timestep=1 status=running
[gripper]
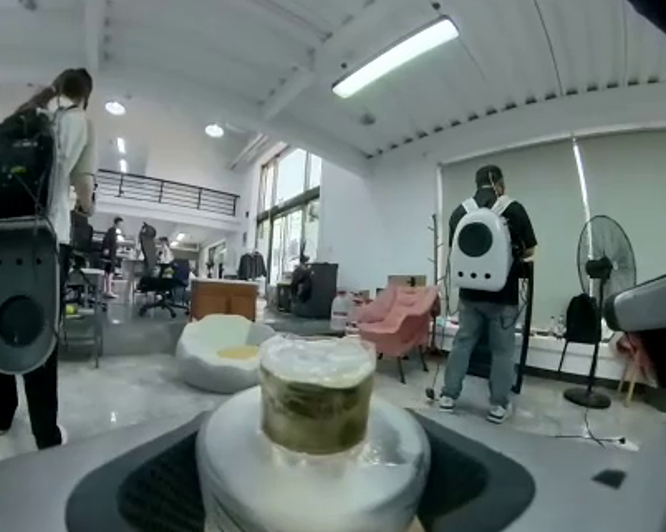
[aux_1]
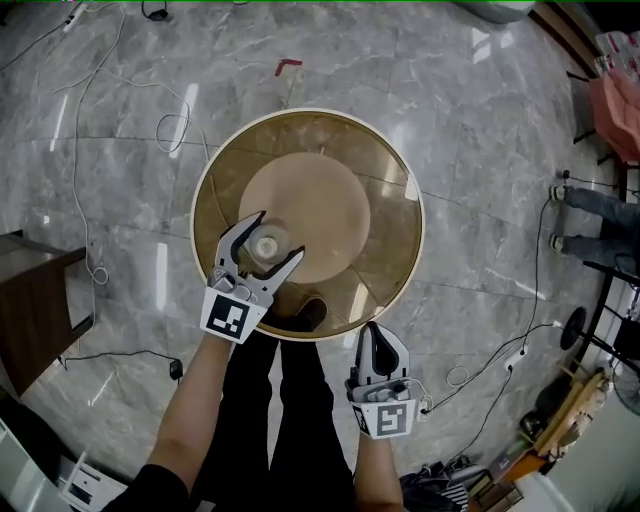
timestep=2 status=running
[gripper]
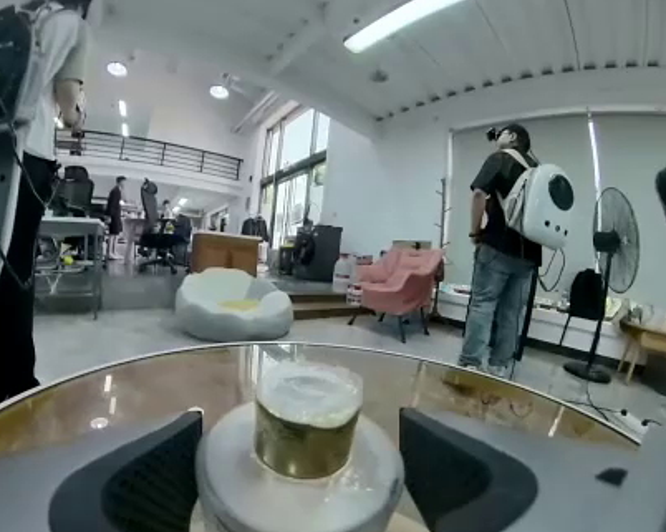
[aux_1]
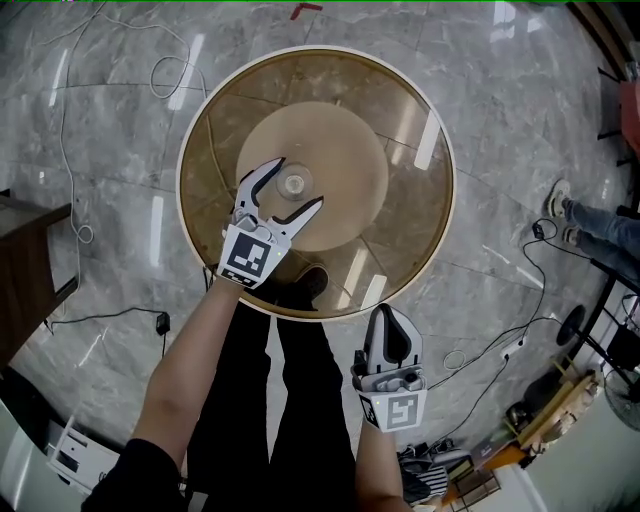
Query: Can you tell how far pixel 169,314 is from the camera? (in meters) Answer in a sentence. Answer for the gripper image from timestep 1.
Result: It's 2.7 metres away.
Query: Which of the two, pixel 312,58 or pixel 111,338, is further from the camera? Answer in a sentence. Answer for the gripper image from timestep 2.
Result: The farther one is pixel 312,58.
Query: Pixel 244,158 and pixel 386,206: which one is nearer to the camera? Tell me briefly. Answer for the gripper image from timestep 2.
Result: Pixel 386,206, I think.
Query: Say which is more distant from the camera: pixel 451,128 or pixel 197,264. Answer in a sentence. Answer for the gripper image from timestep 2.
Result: That's pixel 451,128.
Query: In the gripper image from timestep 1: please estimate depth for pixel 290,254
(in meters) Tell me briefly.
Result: Approximately 5.7 metres.
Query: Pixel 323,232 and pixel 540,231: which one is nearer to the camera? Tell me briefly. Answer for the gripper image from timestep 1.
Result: Pixel 540,231, I think.
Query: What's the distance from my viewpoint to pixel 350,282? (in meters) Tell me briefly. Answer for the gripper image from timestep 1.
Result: Looks like 4.3 metres.
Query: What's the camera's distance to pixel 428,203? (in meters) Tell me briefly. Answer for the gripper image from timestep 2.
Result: About 3.4 metres.
